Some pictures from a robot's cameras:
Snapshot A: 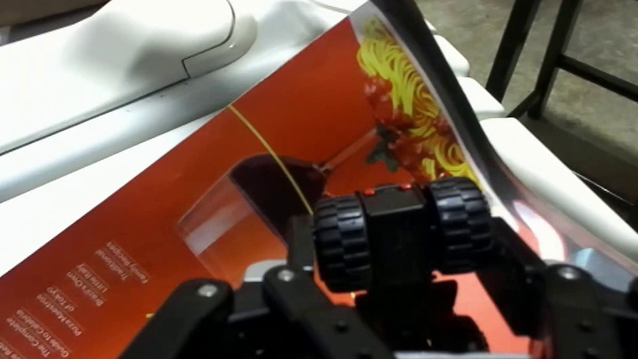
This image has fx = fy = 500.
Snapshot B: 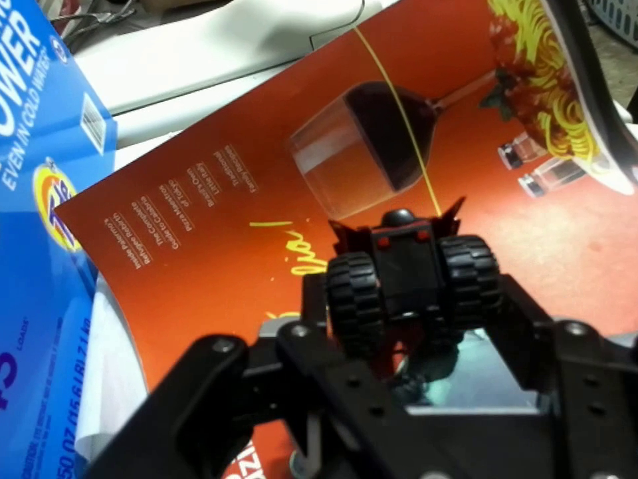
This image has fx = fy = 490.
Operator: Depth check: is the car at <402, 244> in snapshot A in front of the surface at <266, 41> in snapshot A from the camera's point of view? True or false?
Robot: true
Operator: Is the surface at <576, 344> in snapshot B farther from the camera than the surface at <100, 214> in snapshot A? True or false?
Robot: false
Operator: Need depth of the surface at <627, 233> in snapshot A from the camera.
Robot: 34.0 cm
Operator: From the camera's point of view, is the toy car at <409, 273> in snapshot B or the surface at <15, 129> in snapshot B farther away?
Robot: the surface at <15, 129> in snapshot B
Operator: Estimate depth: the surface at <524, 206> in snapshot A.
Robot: 26.9 cm
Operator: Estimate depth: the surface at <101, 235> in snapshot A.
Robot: 22.8 cm
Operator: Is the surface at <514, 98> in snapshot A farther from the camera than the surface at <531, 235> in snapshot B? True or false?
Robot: true
